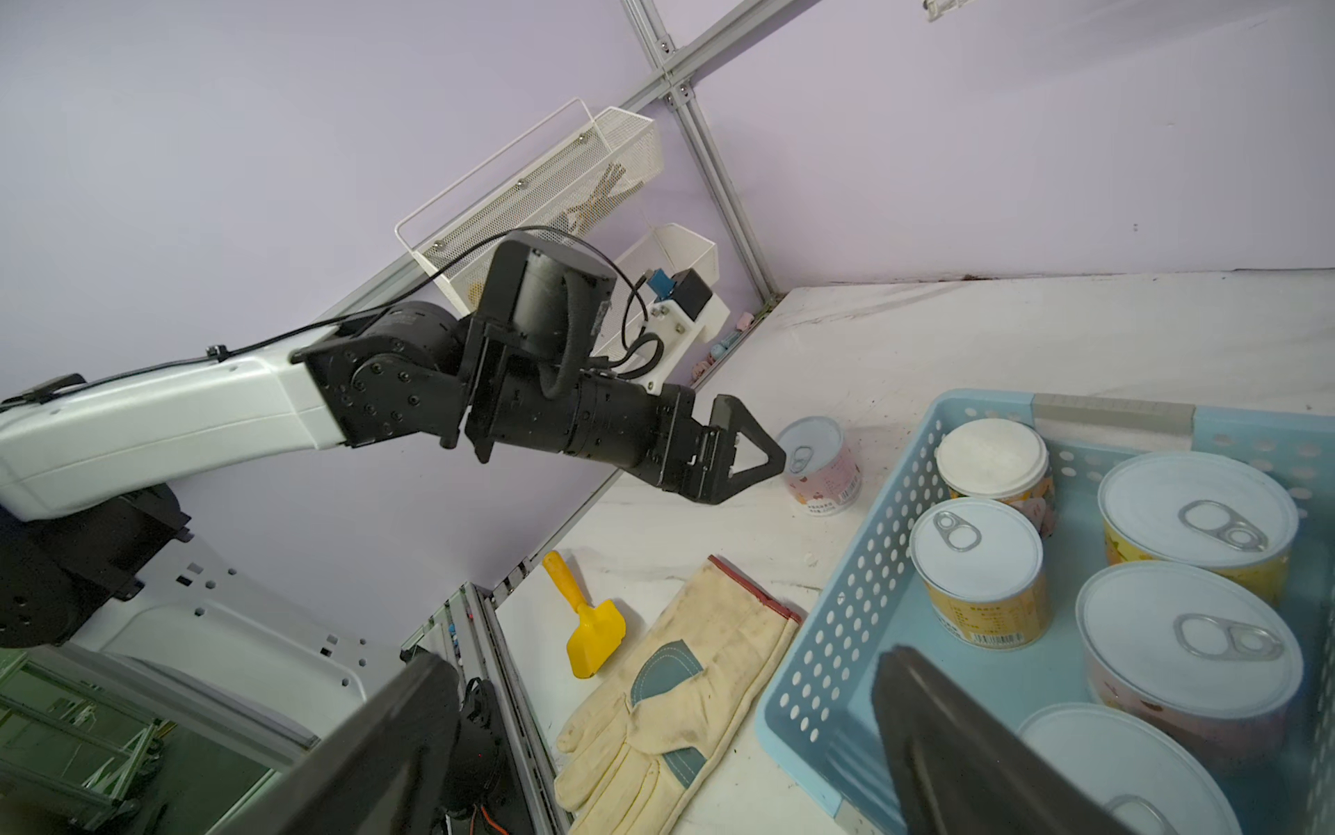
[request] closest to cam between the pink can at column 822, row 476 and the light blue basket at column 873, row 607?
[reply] the light blue basket
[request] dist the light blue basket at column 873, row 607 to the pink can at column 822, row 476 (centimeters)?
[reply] around 12.1 centimeters
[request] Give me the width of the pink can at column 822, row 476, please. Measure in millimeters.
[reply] around 68 millimeters
